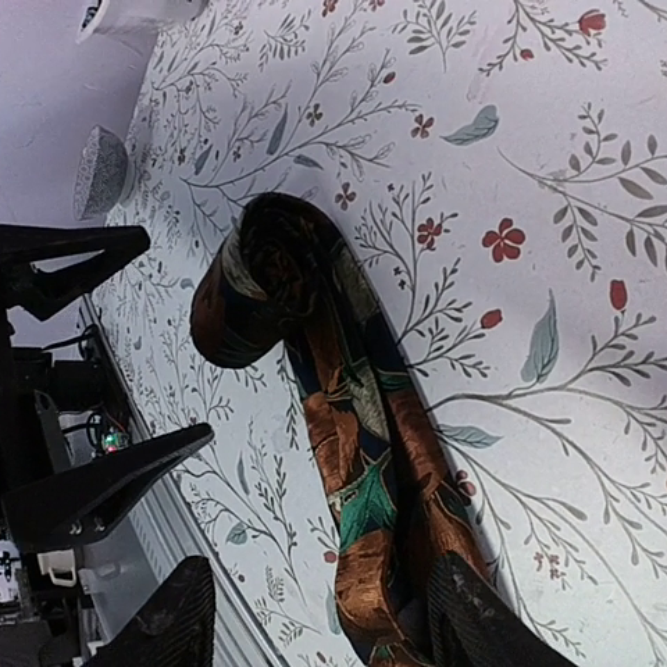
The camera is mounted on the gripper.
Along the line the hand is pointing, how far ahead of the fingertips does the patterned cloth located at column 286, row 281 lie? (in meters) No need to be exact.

Around 0.15 m forward.

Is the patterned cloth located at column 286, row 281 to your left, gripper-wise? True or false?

true

